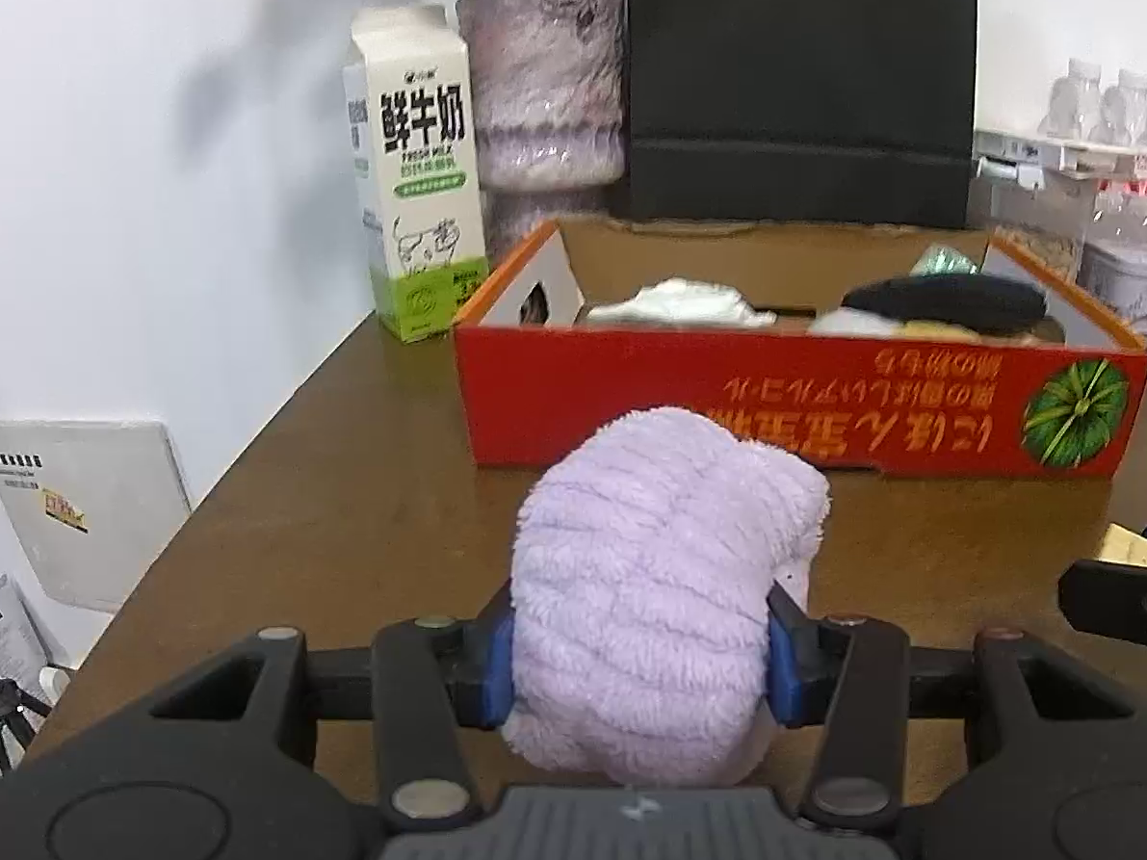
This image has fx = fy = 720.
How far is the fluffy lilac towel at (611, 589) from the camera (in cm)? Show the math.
True size ≈ 4.8 cm
Opposite edges: (510, 566), (768, 625)
Size in pixels = √((768 - 510)² + (625 - 566)²) = 265 px
Depth = focal length · true size / size in pixels = 720 · 4.8 / 265 = 13.0 cm
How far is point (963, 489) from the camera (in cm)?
30.9
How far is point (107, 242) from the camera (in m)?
0.612
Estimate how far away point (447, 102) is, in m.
0.434
